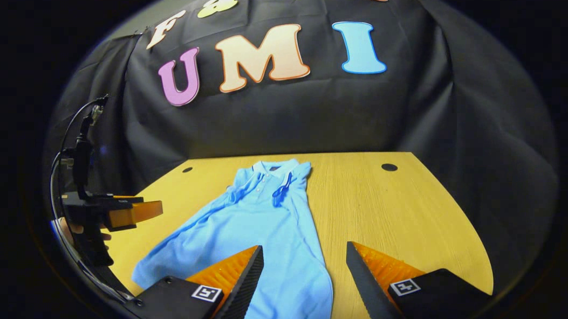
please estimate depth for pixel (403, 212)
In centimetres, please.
Approximately 29 centimetres
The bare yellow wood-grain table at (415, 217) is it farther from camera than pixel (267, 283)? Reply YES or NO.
YES
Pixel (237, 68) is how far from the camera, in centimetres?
Approximately 55 centimetres
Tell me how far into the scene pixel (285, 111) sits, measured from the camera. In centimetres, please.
Approximately 62 centimetres
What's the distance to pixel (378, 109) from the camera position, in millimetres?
Approximately 549 millimetres
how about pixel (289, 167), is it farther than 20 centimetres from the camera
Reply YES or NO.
YES
